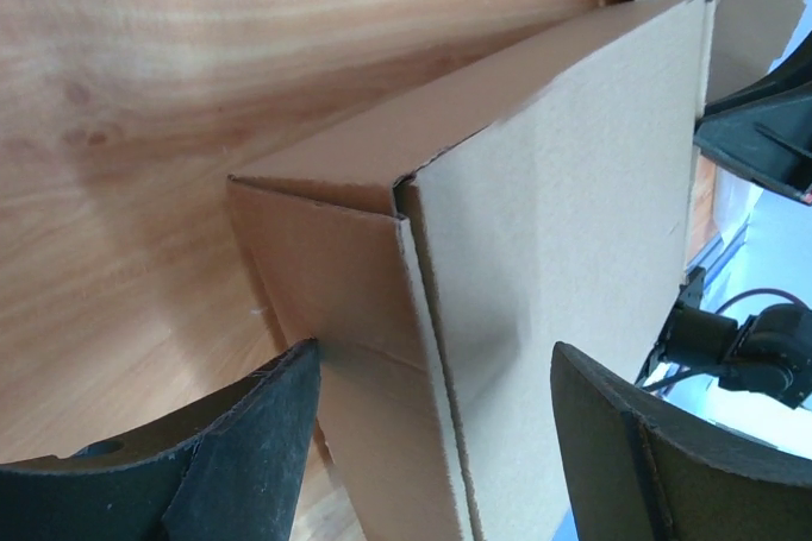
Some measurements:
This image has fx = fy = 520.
Query: Let me know the depth of the box at (x=462, y=231).
Result: approximately 125 mm
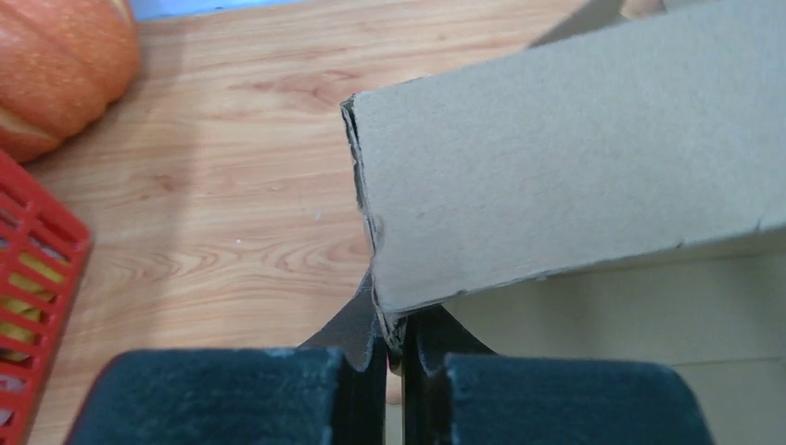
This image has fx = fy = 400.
Query: Let me know the depth of the basket at (x=44, y=236).
Result: approximately 268 mm
